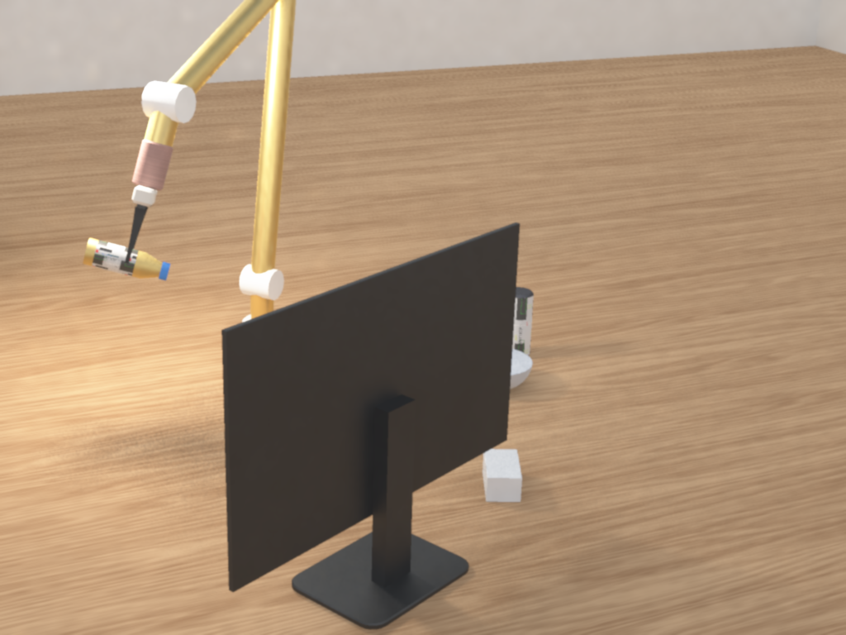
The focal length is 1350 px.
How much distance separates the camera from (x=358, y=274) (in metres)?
3.07

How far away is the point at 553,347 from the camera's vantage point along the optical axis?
270.9cm

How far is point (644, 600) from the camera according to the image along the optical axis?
6.170 ft

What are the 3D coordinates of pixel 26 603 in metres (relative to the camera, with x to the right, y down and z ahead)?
(-0.539, 0.389, 1.828)

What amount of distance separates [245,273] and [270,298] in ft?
0.23

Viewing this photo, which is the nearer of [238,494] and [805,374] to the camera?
[238,494]

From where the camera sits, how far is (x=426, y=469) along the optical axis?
1923 millimetres

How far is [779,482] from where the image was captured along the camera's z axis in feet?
7.26

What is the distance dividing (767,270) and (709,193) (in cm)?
63.7

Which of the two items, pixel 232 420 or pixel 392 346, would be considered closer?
pixel 232 420

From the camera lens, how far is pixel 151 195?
2202mm

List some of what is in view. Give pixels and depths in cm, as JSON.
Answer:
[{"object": "bottle", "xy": [117, 259], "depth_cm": 223.9}, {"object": "monitor", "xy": [366, 422], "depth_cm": 178.5}]

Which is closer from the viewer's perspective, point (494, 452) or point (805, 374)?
point (494, 452)

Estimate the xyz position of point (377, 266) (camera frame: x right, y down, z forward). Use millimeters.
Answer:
(-106, -118, 3123)

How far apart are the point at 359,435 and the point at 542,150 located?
250.4 centimetres

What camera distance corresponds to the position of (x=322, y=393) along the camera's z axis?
5.573ft

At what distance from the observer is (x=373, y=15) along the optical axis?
5.06 m

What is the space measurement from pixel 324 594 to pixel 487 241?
539 millimetres
